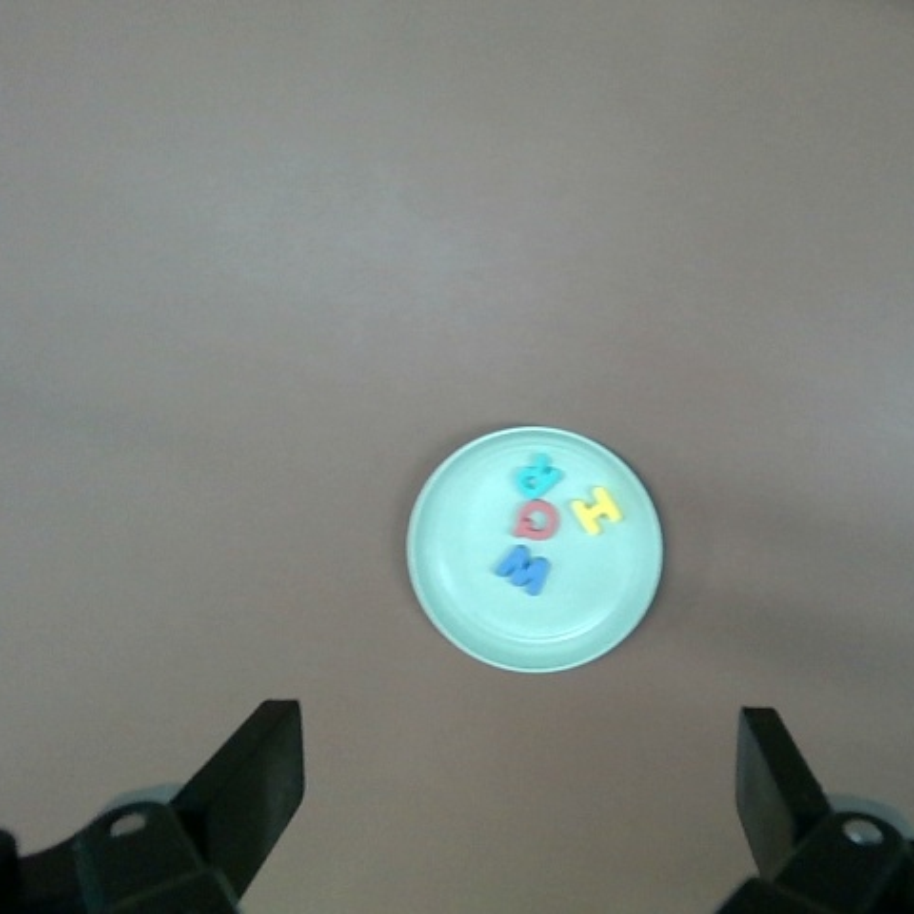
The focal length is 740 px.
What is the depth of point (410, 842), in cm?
64.4
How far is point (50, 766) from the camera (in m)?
0.64
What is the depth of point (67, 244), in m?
0.58
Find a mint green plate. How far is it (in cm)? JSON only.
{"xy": [596, 585], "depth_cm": 60.7}
